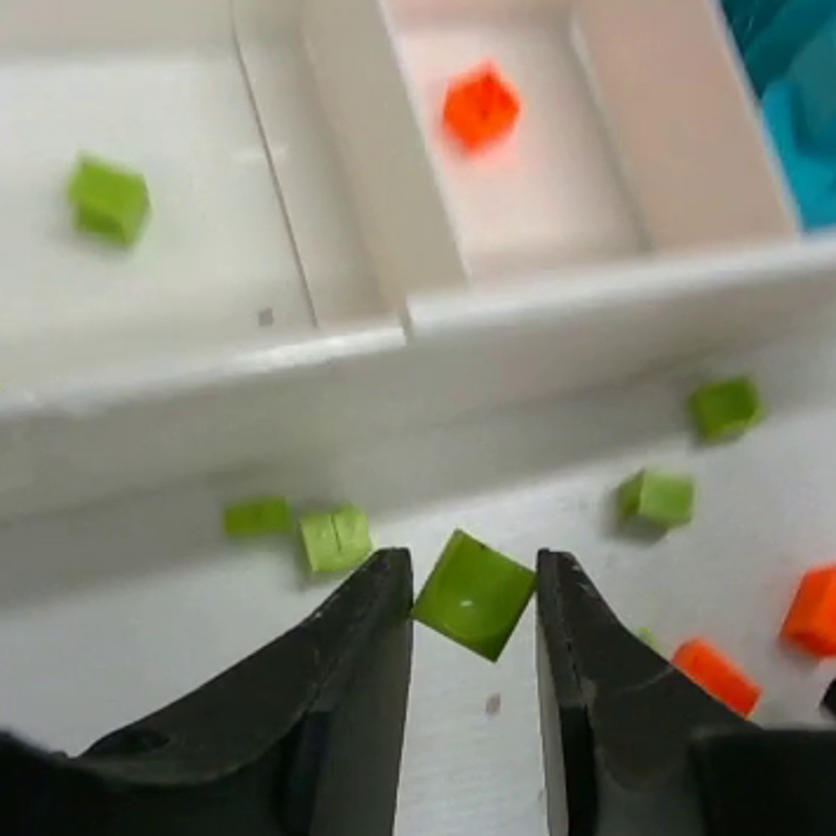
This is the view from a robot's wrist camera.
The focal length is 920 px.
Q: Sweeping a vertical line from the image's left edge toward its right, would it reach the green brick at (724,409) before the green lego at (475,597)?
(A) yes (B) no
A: B
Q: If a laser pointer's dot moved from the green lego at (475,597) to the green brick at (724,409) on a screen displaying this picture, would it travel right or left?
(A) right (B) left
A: A
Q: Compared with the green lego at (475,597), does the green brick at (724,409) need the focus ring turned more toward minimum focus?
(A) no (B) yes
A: A
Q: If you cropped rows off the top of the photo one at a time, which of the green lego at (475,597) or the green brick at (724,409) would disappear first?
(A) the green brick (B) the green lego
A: A
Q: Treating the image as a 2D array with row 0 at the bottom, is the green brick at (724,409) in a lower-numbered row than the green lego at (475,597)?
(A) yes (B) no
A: B
